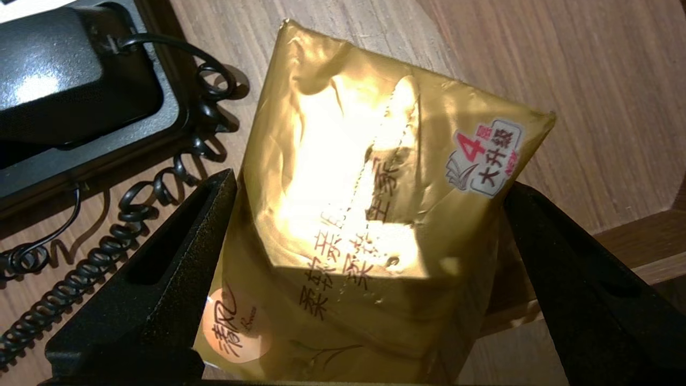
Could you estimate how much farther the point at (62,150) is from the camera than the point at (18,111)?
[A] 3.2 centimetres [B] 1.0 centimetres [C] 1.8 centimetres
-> [A]
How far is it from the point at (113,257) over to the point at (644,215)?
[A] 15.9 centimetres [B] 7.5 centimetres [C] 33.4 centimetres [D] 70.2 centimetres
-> [C]
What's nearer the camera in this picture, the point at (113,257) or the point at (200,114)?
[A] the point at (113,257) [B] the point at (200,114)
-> [B]
